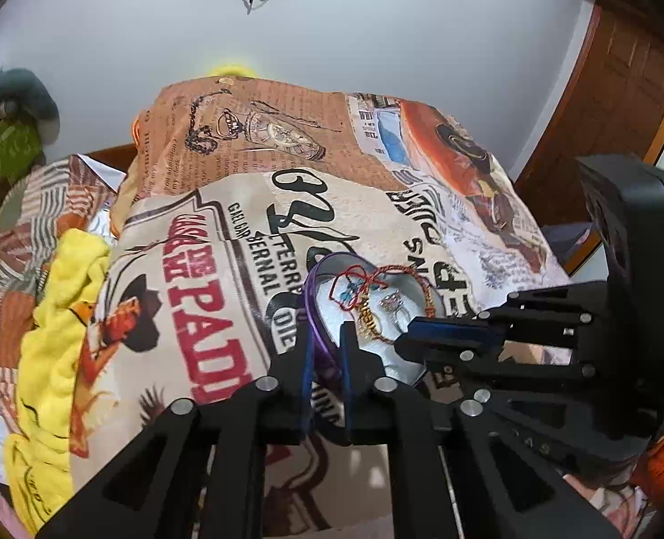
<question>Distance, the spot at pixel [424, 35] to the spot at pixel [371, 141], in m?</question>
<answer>Looks like 1.014 meters.</answer>
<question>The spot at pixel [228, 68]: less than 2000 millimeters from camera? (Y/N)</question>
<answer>Y.</answer>
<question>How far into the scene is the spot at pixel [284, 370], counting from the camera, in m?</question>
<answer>Maybe 0.089 meters.</answer>
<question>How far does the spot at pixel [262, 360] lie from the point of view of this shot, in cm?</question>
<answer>It's roughly 15.9 centimeters from the lens.</answer>
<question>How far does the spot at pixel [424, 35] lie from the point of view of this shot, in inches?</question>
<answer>Depth: 36.3 inches.</answer>
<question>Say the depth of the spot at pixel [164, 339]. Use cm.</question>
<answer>It's 13.9 centimeters away.</answer>
